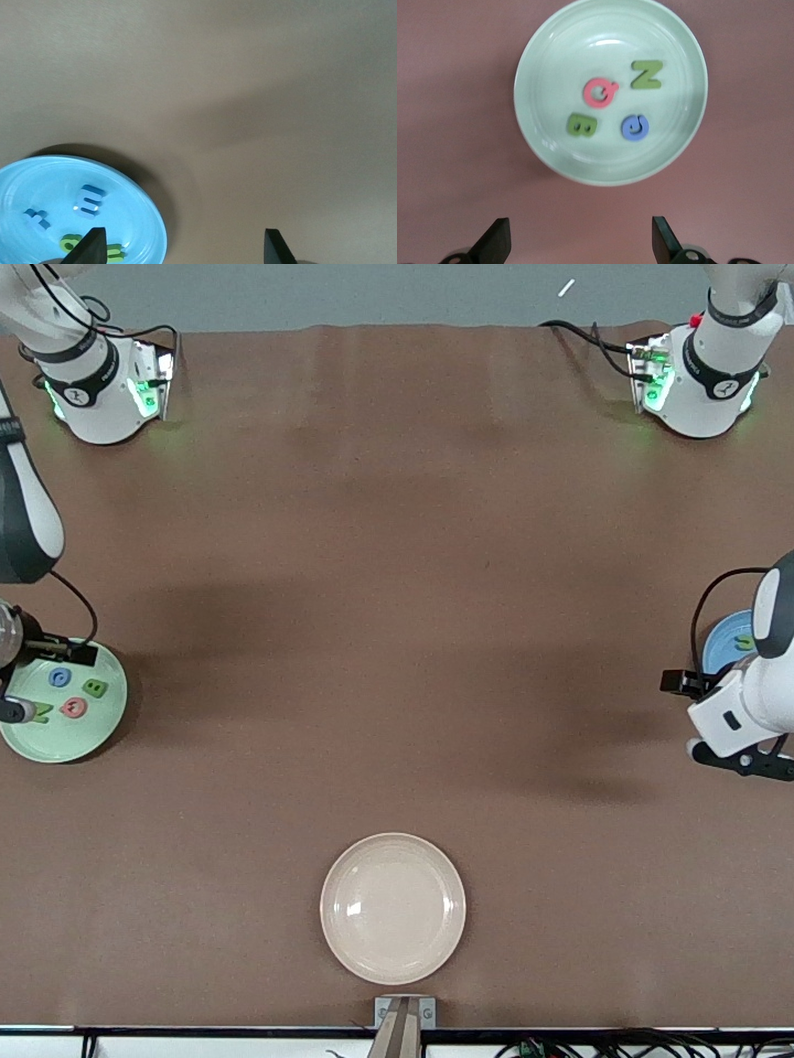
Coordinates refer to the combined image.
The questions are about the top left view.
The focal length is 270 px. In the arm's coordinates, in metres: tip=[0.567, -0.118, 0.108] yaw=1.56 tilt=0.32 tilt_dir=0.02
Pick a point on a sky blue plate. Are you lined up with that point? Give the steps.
Sky blue plate: at (20, 182)
Spot straight below the gripper: (190, 157)
Gap right in the picture ~ -0.177 m
Gap up in the picture ~ -0.022 m
Picture right, in the arm's axes = (cos(yaw), sin(yaw)) = (cos(1.56), sin(1.56)) = (0.011, 1.000)
Picture up, in the arm's axes = (-sin(yaw), cos(yaw)) = (-1.000, 0.011)
Move = gap right * picture right + gap up * picture up = -0.177 * (0.011, 1.000) + (-0.022) * (-1.000, 0.011) = (0.020, -0.177) m
Target = tip + move = (0.567, -0.118) + (0.020, -0.177) = (0.587, -0.295) m
Distance to move = sqrt(0.020**2 + (-0.177)**2) = 0.178 m
Lined up (within 0.02 m)? 0.178 >= 0.02, so no
